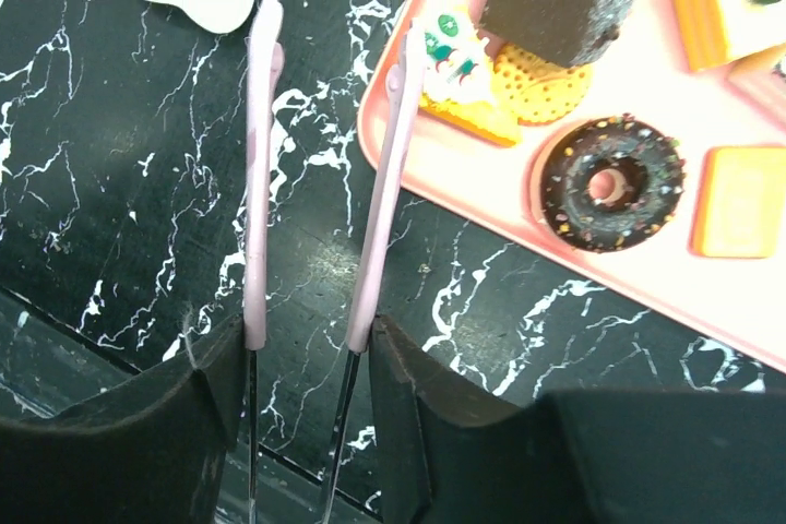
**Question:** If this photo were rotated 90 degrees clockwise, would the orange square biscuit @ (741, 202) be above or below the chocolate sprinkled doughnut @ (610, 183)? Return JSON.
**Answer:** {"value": "below"}

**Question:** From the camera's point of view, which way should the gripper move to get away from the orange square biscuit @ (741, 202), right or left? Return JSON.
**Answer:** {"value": "left"}

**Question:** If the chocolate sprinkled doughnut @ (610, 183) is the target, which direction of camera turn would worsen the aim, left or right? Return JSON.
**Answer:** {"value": "left"}

